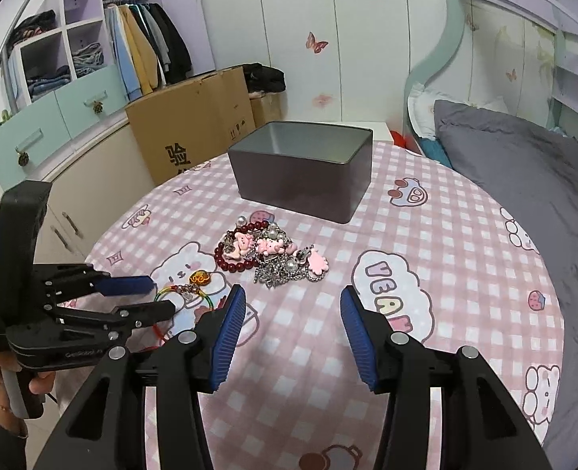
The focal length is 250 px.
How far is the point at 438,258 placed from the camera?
192mm

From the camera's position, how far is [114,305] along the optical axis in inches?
7.87

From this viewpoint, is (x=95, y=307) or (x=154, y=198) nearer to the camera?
(x=95, y=307)

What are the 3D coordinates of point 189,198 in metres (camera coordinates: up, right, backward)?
(0.051, -0.139, -0.323)

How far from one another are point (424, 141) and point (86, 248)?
1.50m

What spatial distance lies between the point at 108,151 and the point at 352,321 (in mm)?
1072

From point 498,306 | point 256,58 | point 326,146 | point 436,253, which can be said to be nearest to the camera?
point 498,306

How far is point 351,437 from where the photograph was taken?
0.350ft

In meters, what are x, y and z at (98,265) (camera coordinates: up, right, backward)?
(-0.041, -0.244, -0.246)

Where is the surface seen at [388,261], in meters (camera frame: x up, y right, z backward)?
(-0.023, 0.085, -0.201)

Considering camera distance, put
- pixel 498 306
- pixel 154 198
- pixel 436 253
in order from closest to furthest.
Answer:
pixel 498 306 → pixel 436 253 → pixel 154 198

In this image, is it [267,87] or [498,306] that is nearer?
[498,306]

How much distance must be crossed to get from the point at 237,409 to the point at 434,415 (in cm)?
12.6

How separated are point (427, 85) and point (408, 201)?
1.27 metres

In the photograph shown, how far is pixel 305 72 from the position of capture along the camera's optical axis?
46.01 inches

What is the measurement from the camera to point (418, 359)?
0.218 ft

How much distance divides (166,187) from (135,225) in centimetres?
9.2

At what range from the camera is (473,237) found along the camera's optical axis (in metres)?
0.20

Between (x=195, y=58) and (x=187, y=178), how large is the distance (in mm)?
1255

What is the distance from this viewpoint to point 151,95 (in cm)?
75.3

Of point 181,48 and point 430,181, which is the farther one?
point 181,48

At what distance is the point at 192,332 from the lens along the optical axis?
0.08 meters

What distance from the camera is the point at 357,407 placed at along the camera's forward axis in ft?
0.40
